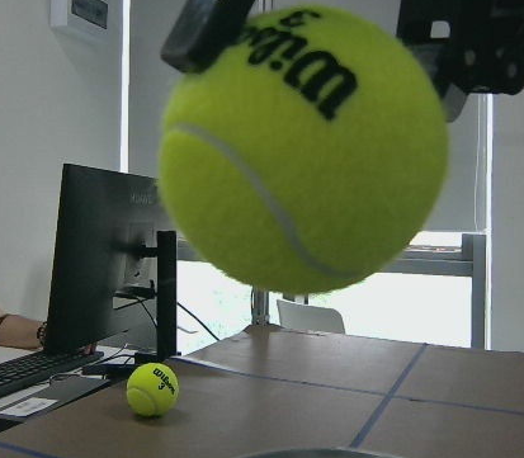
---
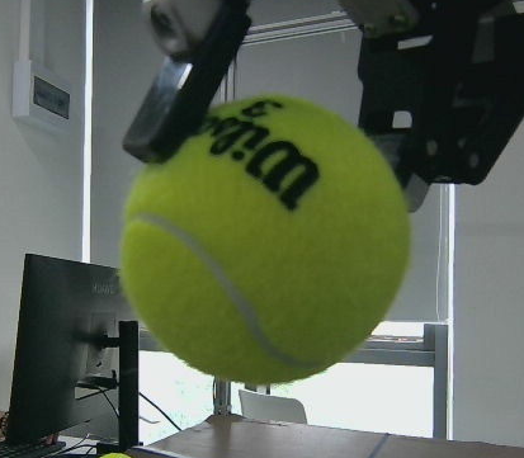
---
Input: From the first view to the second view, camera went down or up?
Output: up
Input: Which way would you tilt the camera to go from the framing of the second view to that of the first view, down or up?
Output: down
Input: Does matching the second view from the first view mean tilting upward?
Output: yes
